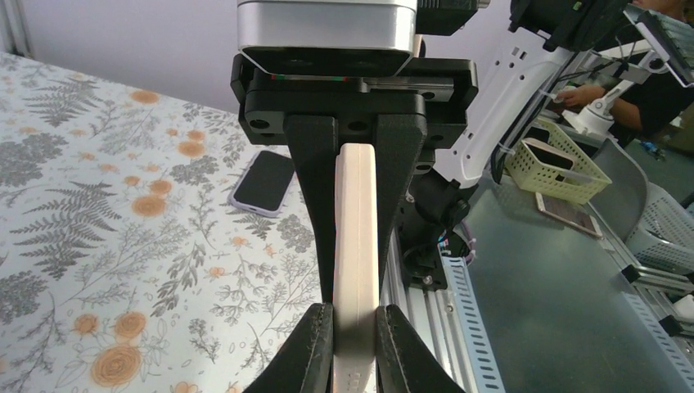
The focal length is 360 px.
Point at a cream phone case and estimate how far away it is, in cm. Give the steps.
Location: (355, 290)
Opposite edges: (335, 268), (377, 268)
Apparent size = 377 − 335 = 42 px
Actual size ≈ 1.2 cm
Distance from the camera = focal length × actual size / apparent size = 360 × 1.2 / 42 = 10.3 cm
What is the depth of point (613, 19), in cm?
34.0
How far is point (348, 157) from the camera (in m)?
0.121
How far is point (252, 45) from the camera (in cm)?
7.8
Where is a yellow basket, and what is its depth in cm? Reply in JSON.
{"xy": [582, 182], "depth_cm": 82.8}
